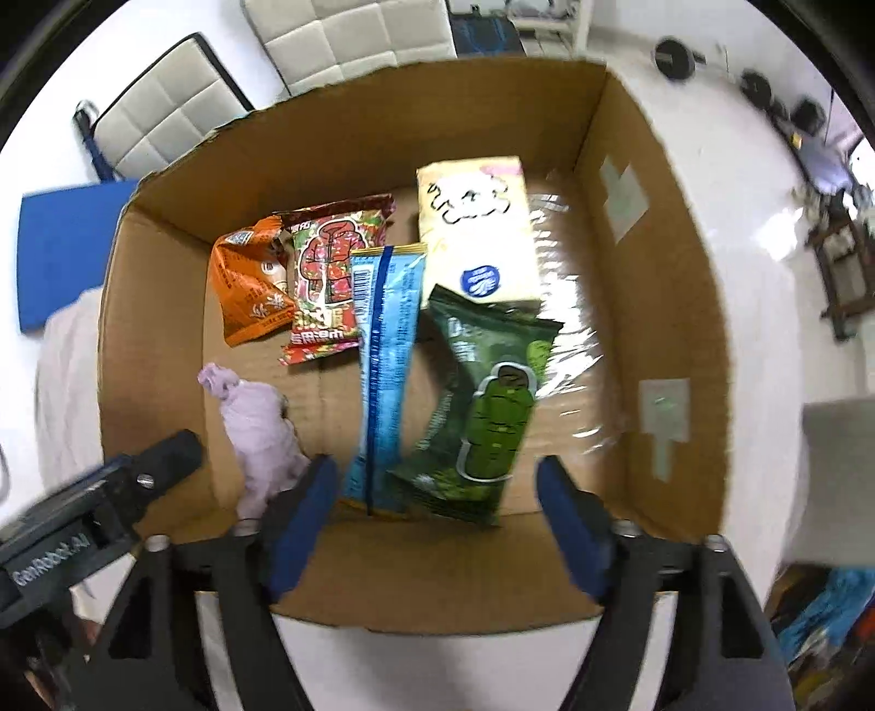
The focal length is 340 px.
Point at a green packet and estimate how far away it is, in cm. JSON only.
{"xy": [457, 472], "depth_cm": 15.3}
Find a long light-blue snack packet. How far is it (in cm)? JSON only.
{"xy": [387, 275], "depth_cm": 16.0}
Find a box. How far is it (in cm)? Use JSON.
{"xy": [360, 137], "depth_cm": 16.0}
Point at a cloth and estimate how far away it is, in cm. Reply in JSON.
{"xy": [262, 438], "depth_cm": 17.6}
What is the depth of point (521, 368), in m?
0.155
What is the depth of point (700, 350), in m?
0.109
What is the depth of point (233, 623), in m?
0.043
